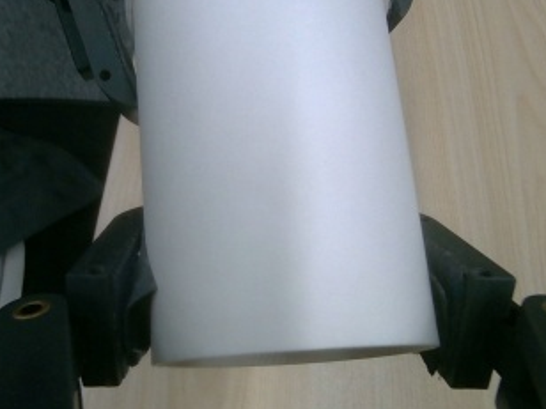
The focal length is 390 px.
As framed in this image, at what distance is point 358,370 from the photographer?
0.607 feet

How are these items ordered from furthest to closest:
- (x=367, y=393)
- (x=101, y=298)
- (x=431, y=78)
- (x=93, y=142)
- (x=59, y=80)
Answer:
(x=59, y=80) > (x=93, y=142) > (x=431, y=78) > (x=367, y=393) > (x=101, y=298)

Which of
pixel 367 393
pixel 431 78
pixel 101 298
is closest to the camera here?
pixel 101 298

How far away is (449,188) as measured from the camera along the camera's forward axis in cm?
23.0

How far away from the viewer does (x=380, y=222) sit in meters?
0.075

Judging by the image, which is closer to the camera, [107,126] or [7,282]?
[7,282]

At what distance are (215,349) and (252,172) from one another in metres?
0.032

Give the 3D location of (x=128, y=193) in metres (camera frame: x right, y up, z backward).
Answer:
(-0.077, 0.006, -0.198)

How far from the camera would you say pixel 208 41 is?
7.5cm

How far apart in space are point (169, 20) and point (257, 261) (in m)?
0.054

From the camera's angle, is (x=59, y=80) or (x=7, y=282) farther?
(x=59, y=80)

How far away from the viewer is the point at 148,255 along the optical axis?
78 mm

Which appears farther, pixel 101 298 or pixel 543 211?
pixel 543 211

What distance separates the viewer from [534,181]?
0.240 metres

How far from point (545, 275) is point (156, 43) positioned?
22.9 centimetres

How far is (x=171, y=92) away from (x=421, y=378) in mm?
177

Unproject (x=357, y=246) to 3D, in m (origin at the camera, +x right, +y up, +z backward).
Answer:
(0.015, -0.008, -0.072)

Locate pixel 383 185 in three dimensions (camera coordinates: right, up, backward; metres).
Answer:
(0.021, 0.004, -0.078)

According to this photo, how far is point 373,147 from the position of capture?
0.255 ft

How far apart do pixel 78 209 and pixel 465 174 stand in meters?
0.267

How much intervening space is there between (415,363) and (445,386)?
1.6cm

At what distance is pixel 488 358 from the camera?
7.8cm

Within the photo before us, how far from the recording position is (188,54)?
7.6 centimetres
